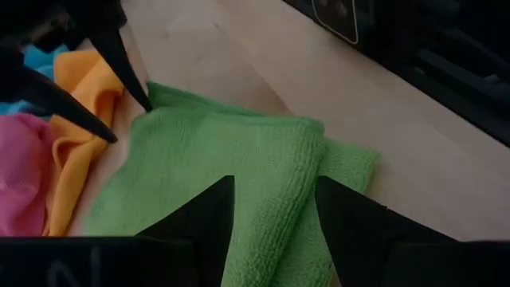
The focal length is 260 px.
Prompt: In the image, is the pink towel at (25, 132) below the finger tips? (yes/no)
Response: no

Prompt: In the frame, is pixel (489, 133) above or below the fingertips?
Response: above

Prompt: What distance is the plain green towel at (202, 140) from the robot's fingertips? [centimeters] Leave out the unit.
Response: 9.2

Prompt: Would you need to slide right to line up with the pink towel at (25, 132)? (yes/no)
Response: no

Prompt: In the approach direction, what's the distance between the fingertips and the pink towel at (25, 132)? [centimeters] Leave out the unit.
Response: 15.9

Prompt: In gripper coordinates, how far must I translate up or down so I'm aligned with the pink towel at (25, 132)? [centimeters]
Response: down 2.3

